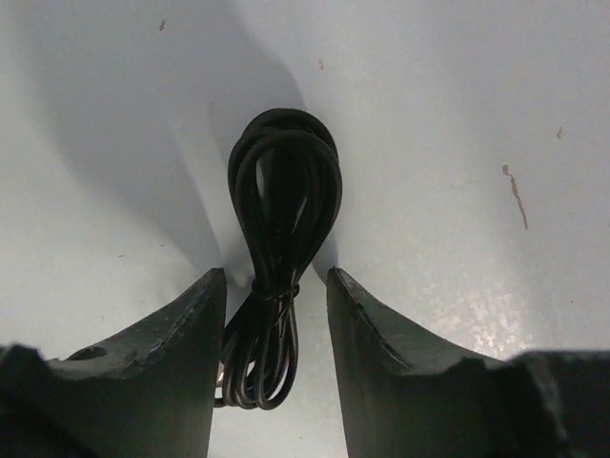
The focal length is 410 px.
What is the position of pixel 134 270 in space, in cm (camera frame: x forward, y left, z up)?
(14.6, 6.2, -1.5)

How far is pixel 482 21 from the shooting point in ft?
0.39

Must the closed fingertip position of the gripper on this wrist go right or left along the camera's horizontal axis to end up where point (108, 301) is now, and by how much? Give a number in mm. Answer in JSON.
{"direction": "left", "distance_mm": 64}

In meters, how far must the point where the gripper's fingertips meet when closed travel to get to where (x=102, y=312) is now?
0.07

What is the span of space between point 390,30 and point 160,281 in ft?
0.37

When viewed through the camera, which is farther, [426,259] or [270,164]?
[426,259]

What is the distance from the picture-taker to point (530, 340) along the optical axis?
166mm

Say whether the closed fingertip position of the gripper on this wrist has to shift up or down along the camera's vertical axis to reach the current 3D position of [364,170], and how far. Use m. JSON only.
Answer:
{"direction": "up", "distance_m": 0.037}

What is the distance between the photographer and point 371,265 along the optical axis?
0.489ft

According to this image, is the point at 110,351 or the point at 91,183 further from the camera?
the point at 91,183

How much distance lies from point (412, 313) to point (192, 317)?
0.304ft

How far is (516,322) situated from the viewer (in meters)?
0.16

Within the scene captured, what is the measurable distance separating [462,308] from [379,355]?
0.09 meters

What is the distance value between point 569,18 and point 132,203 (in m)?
0.14

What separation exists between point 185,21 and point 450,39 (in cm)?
7.6

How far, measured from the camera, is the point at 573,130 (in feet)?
0.43

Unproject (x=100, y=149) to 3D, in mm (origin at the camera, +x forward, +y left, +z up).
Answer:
(128, 66, 26)

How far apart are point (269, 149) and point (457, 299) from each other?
0.09 m

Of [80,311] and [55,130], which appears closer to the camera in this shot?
[55,130]

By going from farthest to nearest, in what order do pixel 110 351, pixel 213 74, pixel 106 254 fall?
pixel 106 254 > pixel 213 74 > pixel 110 351

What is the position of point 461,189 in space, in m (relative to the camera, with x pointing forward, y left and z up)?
(0.138, -0.051, 0.013)

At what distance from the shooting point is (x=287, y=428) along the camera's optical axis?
0.597ft

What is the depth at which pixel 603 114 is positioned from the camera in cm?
13.0

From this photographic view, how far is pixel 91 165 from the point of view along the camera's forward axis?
0.13 metres

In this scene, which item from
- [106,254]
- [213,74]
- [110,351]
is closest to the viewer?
[110,351]

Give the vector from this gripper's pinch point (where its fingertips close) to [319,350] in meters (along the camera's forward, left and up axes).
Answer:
(0.015, -0.016, -0.031)

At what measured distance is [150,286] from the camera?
5.88 inches
